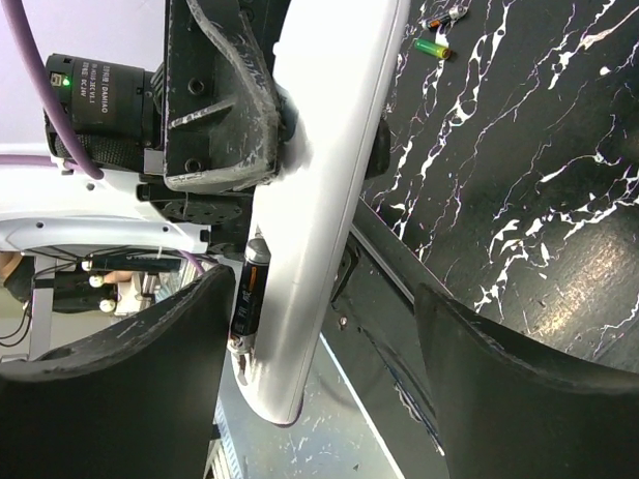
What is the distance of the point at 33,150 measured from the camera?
0.998 feet

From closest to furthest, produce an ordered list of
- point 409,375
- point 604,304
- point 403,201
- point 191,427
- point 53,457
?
point 53,457 → point 191,427 → point 604,304 → point 409,375 → point 403,201

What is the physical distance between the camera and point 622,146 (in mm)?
250

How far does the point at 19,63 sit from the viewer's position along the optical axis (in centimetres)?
54.0

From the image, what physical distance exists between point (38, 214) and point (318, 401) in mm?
358

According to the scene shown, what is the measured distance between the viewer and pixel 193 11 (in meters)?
0.133

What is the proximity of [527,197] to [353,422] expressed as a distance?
29.5 centimetres

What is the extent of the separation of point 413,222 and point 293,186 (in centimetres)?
30.5

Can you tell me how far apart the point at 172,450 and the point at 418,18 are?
442mm

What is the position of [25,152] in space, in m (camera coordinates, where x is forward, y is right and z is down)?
(0.303, -0.220, -0.065)

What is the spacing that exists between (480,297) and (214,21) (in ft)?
0.925

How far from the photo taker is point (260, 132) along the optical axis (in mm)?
95

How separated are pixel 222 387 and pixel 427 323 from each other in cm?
71.2

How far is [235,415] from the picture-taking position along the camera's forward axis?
0.702m

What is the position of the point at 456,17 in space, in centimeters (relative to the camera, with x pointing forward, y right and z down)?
(36.5, 12.4, -20.3)

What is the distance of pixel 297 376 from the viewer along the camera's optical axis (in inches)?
5.12

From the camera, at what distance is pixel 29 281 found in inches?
27.79

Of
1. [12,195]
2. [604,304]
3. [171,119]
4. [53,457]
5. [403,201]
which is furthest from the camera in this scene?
[403,201]

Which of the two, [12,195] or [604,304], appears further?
[12,195]

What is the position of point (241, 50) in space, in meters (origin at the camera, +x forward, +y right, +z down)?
(0.116, -0.022, -0.054)

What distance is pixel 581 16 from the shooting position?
0.277 m

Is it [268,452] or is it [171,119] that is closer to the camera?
[171,119]

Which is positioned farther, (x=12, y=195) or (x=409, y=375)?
(x=409, y=375)
